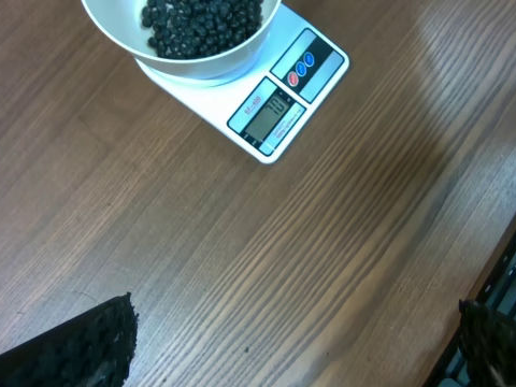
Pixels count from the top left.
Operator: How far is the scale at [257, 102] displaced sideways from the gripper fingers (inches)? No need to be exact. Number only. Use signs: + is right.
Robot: -2
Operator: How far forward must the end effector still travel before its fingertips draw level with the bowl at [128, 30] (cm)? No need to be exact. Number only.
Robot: 28
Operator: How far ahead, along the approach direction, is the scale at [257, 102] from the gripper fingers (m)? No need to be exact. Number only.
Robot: 0.29
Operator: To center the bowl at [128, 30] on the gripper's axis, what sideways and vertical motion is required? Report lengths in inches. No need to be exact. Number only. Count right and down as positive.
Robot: -6, -3
